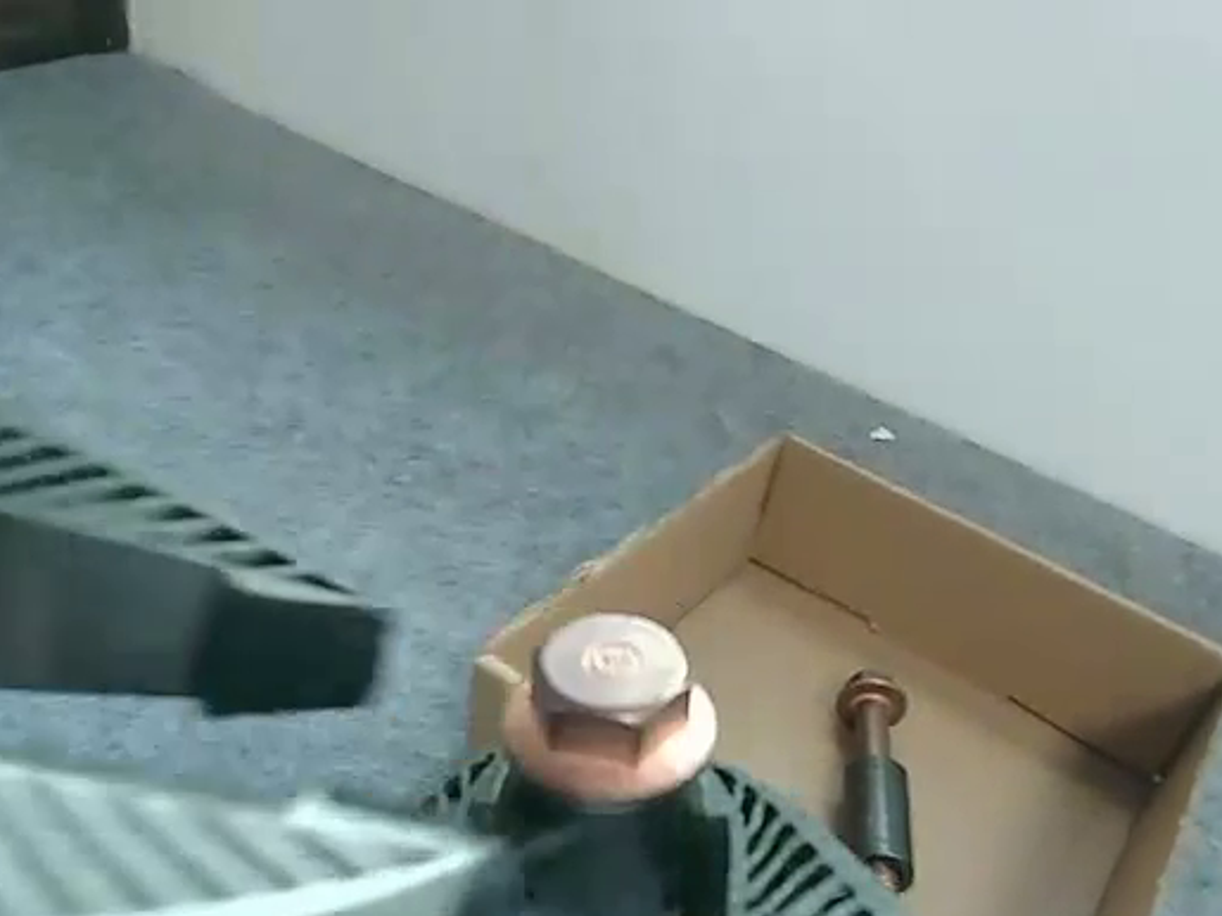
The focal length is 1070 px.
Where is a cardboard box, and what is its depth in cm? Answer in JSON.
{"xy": [1052, 741], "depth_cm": 34.1}
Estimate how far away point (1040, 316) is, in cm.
44.7
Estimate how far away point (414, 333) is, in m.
0.486
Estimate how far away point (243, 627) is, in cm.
11.4
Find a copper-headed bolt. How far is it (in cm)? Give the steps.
Position in the image: (879, 817)
Edge pixels: (846, 782), (908, 779)
Span in pixels = sqrt((908 - 846)^2 + (782 - 779)^2) = 62 px
Real span: about 1.7 cm
Depth = focal length * real span / span in pixels = 1070 * 1.7 / 62 = 29.3 cm
